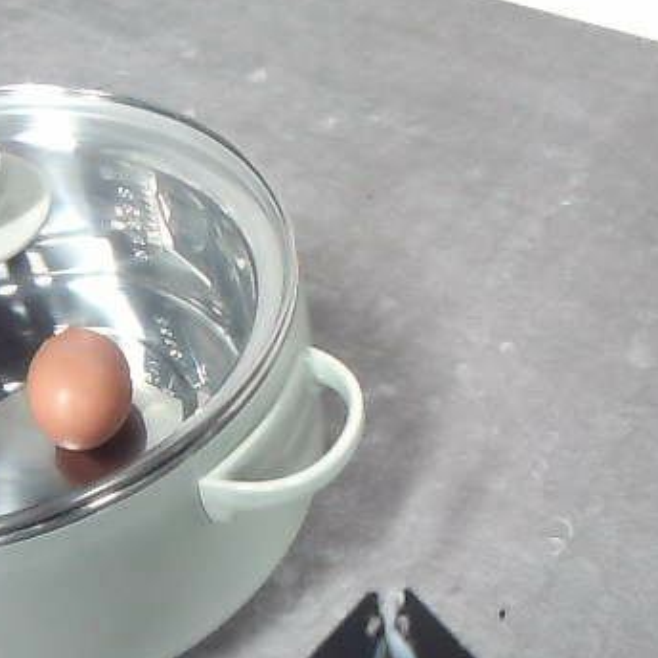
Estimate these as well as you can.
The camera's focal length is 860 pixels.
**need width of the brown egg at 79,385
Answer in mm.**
roughly 44 millimeters

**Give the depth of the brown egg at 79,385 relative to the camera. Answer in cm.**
roughly 35.9 centimeters

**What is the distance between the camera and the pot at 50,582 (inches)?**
roughly 10.8 inches

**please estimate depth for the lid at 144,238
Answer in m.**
roughly 0.405 meters

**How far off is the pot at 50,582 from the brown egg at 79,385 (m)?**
roughly 0.110 meters

